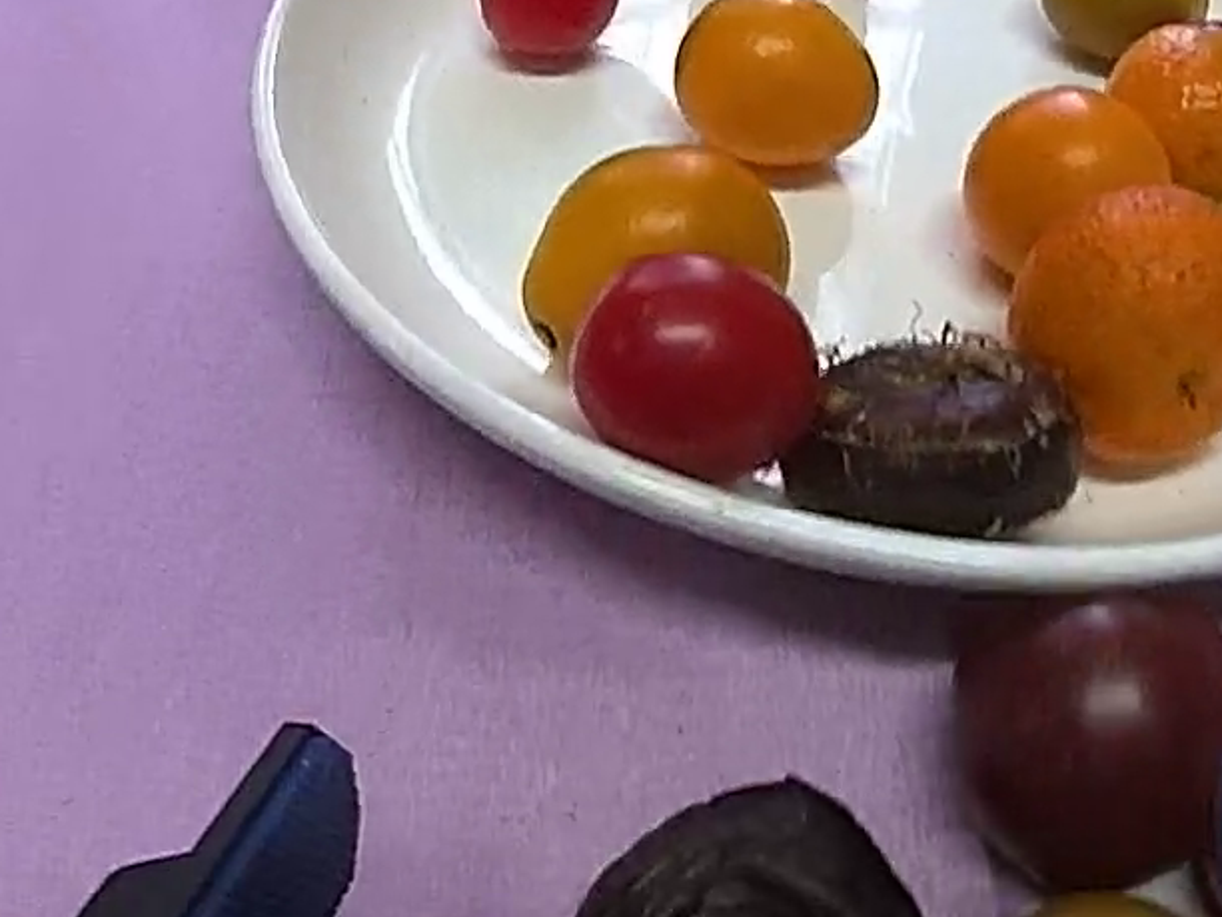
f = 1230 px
Which way across the photo must the white plate at pixel x=418, y=162 be dragged so that it reaches the dark red tomato at pixel x=695, y=370? Answer right or left.
right
Is a finger opening of 7 centimeters wide enough for the dark red tomato at pixel x=695, y=370? Reply YES or NO.
YES
Tell me whether the white plate at pixel x=418, y=162 has to head closer to the camera or farther from the camera to reach the dark red tomato at pixel x=695, y=370.
closer
With respect to the picture, does the white plate at pixel x=418, y=162 head down or up to reach the dark red tomato at pixel x=695, y=370?
down
